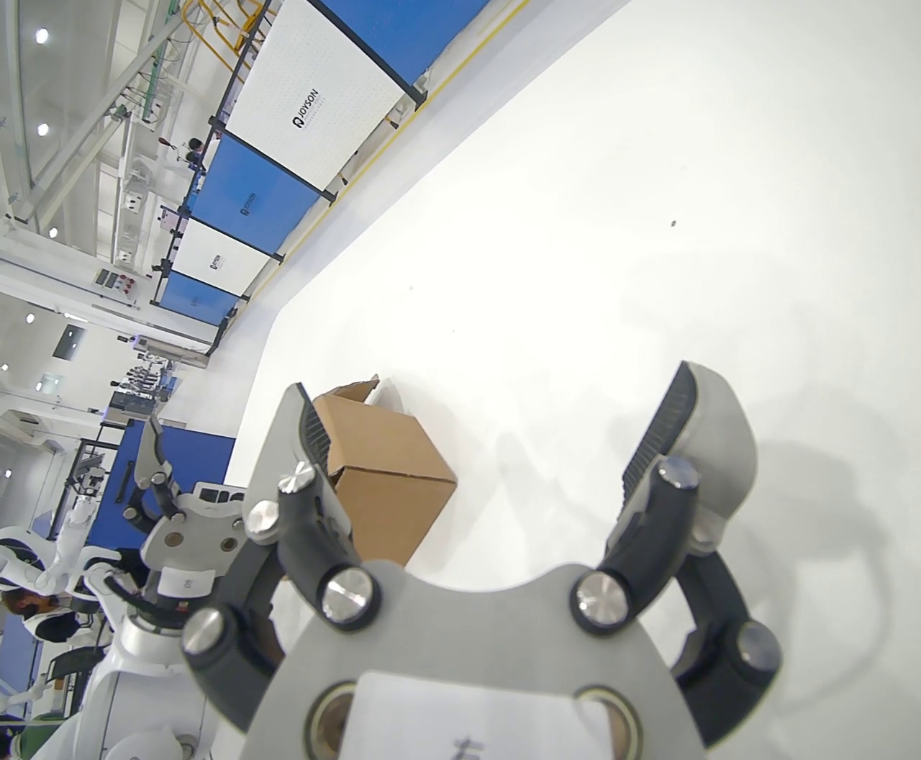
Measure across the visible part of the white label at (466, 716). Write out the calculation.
True size: about 3.5 cm
Edges: (349, 716), (607, 716)
Size in the image = 607 - 349 = 258 px
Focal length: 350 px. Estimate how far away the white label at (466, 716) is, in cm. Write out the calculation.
Depth = focal length * true size / size in the image = 350 * 3.5 / 258 = 4.7 cm
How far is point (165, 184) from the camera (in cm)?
418.2
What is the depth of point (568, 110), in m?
0.291
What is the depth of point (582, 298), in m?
0.217
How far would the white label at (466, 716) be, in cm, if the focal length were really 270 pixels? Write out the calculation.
Depth = focal length * true size / size in the image = 270 * 3.5 / 258 = 3.7 cm
